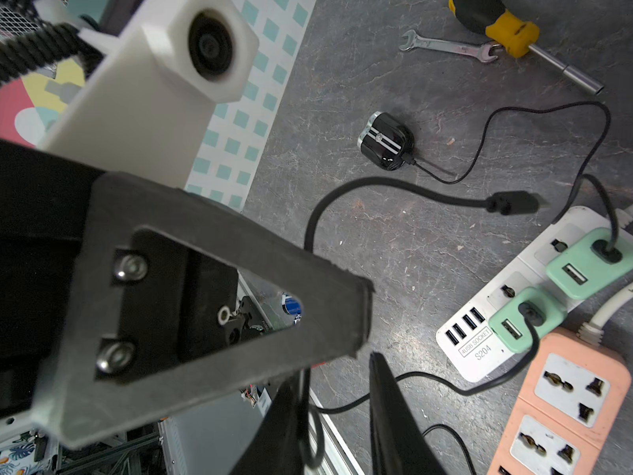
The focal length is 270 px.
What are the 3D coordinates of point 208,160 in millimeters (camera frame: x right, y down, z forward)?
(-242, -164, 616)

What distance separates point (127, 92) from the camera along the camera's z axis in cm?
9.2

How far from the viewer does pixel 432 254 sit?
293mm

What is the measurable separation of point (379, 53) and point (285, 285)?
1.391 ft

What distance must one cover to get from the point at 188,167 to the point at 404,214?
0.266m

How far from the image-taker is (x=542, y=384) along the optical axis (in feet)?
0.626

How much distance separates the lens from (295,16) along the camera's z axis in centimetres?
57.5

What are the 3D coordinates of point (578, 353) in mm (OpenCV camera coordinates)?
(188, 77, 178)

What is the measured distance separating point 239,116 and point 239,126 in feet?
0.063

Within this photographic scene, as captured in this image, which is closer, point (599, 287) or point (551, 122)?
point (599, 287)

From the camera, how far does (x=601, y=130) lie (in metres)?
0.199

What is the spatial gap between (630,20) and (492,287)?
0.230m

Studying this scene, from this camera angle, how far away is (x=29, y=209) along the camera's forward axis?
0.071 meters

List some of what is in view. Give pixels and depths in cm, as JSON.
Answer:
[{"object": "white power strip", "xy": [479, 353], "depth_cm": 22.3}, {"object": "spanner", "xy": [446, 45], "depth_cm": 30.2}, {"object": "yellow-handled screwdriver", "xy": [508, 25], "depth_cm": 23.5}, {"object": "green adapter", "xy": [553, 270], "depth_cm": 15.8}]

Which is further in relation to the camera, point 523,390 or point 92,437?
point 523,390

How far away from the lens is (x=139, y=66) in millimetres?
92

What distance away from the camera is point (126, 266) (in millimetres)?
74

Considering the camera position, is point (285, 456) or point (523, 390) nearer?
point (285, 456)
